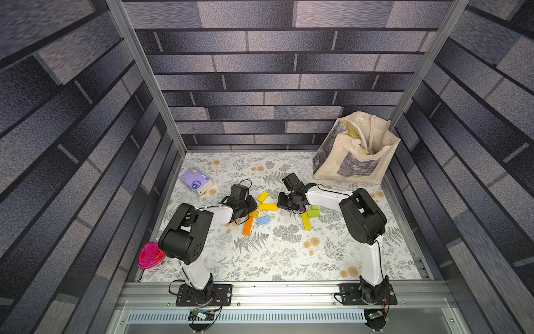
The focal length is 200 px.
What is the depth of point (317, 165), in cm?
112.6
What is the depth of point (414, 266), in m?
0.823
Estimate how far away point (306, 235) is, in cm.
90.7
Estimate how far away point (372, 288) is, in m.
0.644
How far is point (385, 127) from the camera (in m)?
0.978
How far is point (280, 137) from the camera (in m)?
1.205
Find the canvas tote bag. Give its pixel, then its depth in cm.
(355, 147), 88.9 cm
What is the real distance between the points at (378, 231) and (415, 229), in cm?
54.0
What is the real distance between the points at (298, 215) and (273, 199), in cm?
14.7
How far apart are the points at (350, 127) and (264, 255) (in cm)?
71.4
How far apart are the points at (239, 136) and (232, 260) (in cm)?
67.5
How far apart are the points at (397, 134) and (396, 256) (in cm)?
61.5
